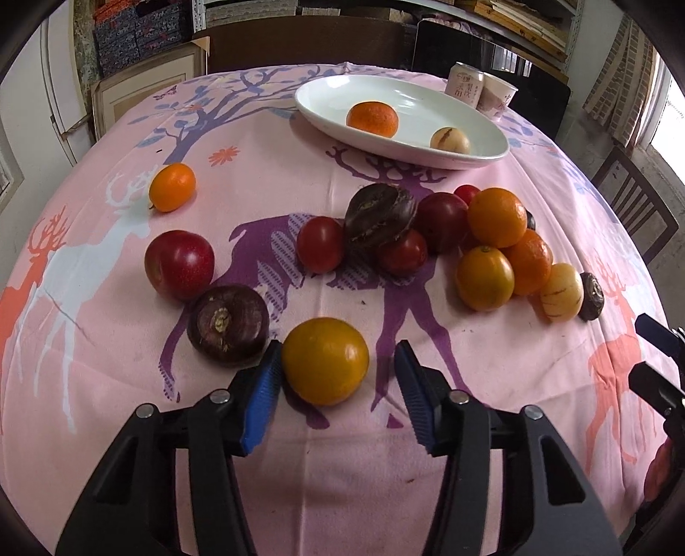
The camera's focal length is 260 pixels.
What's the camera depth reading for the point at (190, 229) in mm? No need to be exact. 166
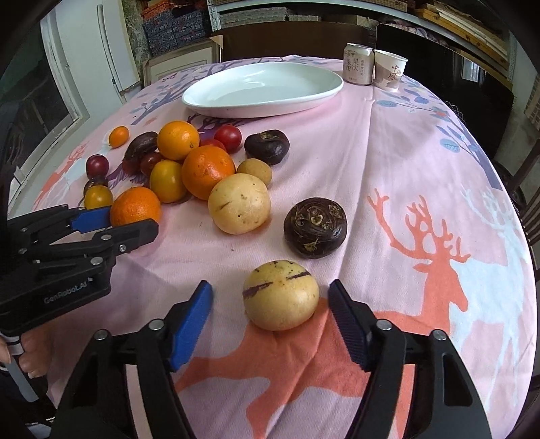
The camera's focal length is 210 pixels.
What's the camera depth reading for the point at (120, 88) in mm? No need to be exact. 909
